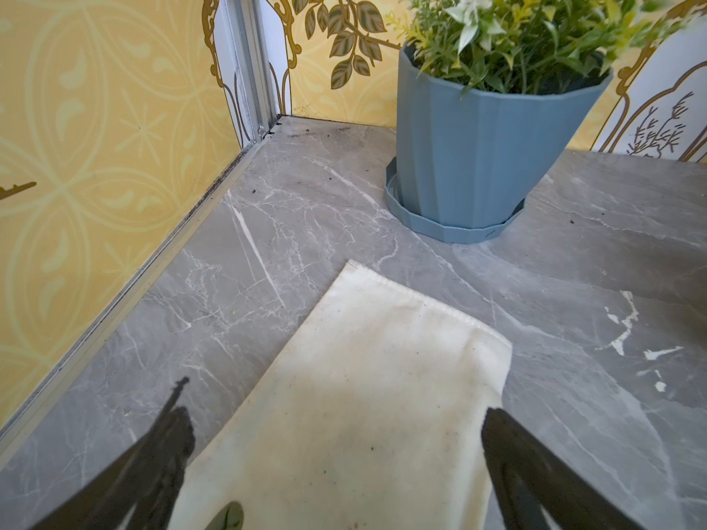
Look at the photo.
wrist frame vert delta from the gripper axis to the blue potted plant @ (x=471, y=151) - up: 0.058 metres
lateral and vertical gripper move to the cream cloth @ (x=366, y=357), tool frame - right: 0.021 metres, down: 0.053 metres
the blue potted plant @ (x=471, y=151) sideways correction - right: 0.091 metres
